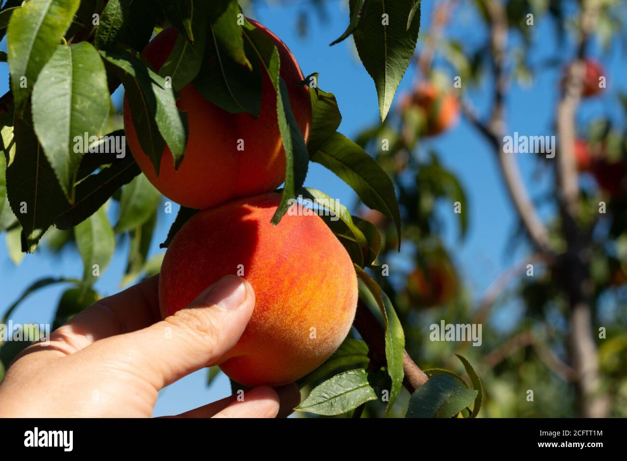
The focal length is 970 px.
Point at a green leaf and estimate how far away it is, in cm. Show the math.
Position in the image: (283, 120)
Edges: (261, 30), (289, 207)
Size in pixels = √((289 − 261)² + (207 − 30)²) = 179 px
Physical size ≈ 6.5 cm
Depth = focal length × physical size / size in pixels = 970 × 6.5 / 179 = 35.2 cm
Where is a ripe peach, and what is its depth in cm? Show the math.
Position in the image: (278, 283)
Edges: (191, 219), (336, 346)
Size in pixels = √((336 − 191)² + (346 − 219)²) = 193 px
Physical size ≈ 7.8 cm
Depth = focal length × physical size / size in pixels = 970 × 7.8 / 193 = 39.2 cm
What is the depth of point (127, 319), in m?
0.472
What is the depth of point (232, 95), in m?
0.371
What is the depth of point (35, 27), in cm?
32.4
